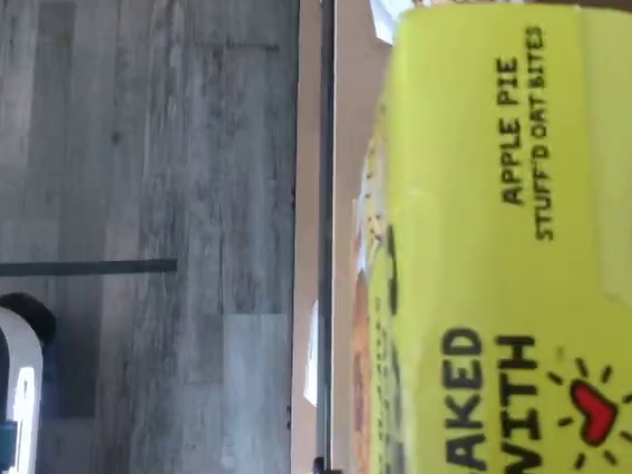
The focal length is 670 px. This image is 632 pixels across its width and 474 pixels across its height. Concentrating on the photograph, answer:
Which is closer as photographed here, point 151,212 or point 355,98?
point 355,98

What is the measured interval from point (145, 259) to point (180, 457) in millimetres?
283

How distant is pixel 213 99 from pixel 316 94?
0.173 meters

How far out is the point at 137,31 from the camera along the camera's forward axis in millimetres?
1057

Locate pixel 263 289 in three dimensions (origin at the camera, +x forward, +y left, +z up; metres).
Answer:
(0.988, 0.077, -0.077)

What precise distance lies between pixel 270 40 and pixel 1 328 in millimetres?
624

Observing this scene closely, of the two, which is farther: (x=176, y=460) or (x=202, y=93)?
(x=202, y=93)

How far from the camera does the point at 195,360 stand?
3.153 feet

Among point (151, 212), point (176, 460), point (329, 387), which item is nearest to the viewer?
point (329, 387)

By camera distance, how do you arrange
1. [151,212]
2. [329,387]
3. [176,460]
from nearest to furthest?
[329,387], [176,460], [151,212]

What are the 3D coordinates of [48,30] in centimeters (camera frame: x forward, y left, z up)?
(104.9, 41.0, 31.6)

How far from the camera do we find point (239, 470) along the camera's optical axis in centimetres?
93.5

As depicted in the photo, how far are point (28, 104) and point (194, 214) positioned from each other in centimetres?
29.9

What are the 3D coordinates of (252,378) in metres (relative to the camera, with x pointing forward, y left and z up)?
(0.961, 0.091, -0.202)

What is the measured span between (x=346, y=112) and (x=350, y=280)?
0.241 ft

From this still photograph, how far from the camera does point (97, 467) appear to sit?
3.031 feet

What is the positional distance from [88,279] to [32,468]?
0.338 m

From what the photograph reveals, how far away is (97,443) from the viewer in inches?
36.62

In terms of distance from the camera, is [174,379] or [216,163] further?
[216,163]

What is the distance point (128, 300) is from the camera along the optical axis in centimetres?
97.2

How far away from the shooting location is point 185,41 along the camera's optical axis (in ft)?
3.475

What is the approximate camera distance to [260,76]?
1.055 m

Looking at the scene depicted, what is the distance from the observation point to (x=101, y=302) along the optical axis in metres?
0.969
